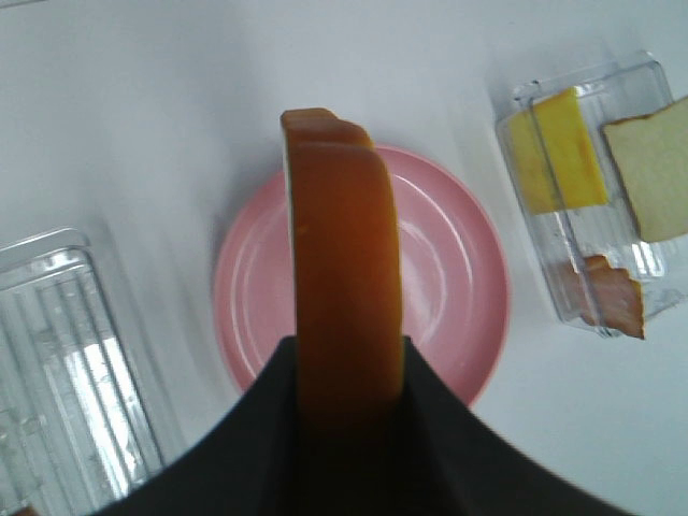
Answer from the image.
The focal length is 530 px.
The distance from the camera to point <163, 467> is 330 mm.
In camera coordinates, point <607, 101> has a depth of 464 mm.
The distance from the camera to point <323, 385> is 83 mm.
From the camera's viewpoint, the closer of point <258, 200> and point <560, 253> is point <258, 200>.
